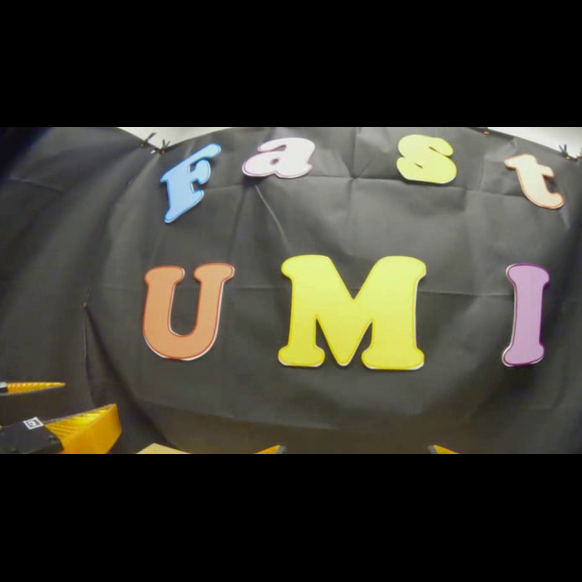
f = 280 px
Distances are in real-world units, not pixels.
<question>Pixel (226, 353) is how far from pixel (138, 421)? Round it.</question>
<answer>18 inches</answer>
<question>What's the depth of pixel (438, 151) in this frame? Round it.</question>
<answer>28 inches</answer>
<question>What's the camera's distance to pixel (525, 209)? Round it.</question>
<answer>23 inches</answer>
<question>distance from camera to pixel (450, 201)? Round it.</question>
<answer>25 inches</answer>
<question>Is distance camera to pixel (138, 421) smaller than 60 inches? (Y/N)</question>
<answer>Y</answer>
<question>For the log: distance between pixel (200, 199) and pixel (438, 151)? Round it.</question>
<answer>31 inches</answer>
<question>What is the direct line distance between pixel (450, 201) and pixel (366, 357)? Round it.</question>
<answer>22 inches</answer>
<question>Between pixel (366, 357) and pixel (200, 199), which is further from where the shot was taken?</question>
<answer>Pixel (200, 199)</answer>
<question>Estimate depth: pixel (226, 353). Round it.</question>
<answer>26 inches</answer>
